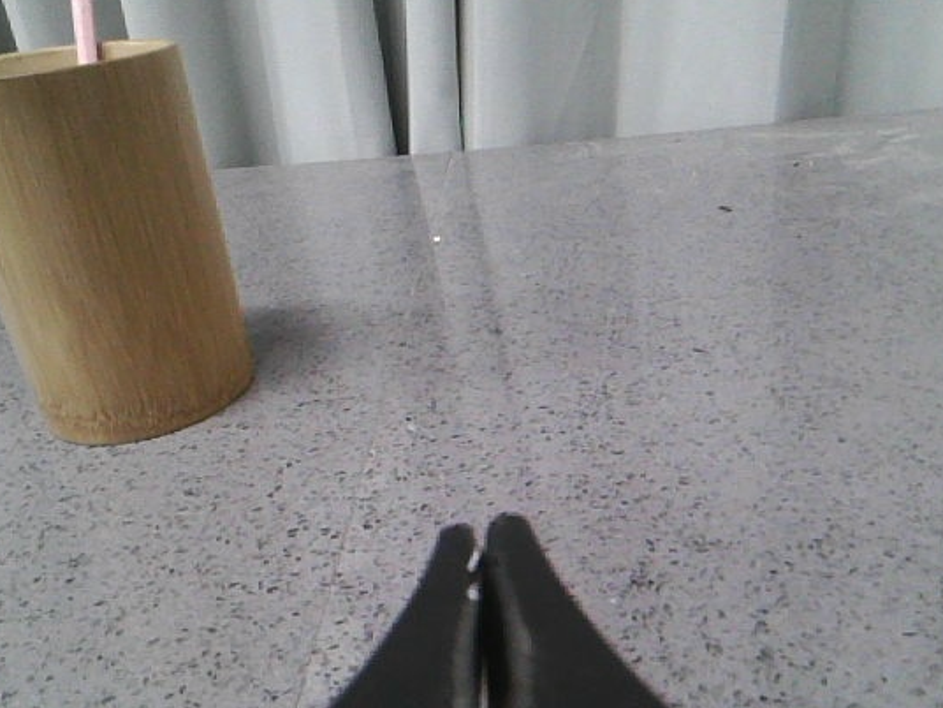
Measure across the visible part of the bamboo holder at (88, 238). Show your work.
Real span ~ 14.6 cm
Opposite edges: (43, 52), (139, 438)
Apparent span = sqrt((139 - 43)**2 + (438 - 52)**2) = 398 px
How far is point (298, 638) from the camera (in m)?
0.22
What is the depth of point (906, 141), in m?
0.57
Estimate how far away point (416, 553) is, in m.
0.24
